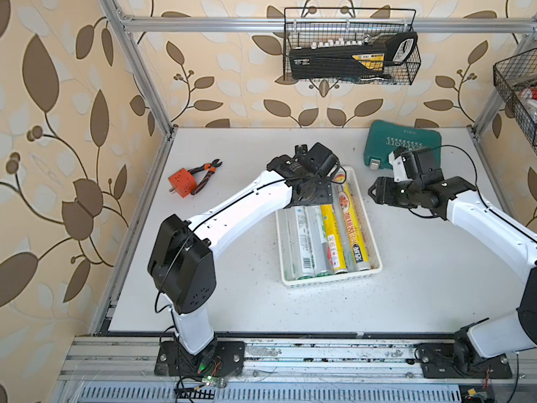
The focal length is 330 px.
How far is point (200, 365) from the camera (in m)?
0.657
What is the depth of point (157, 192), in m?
1.063
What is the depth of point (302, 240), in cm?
85.0
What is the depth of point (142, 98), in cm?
111.0
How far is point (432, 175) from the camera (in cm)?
67.5
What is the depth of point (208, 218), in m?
0.479
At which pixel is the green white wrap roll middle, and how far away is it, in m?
(289, 240), 0.891 m
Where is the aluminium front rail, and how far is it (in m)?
(85, 361), 0.763 m
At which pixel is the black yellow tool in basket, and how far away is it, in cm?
(370, 56), 82.3 cm
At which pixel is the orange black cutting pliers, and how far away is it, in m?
(211, 168), 1.101 m
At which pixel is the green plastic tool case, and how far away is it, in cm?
(382, 138), 115.5 cm
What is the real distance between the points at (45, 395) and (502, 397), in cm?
99.9
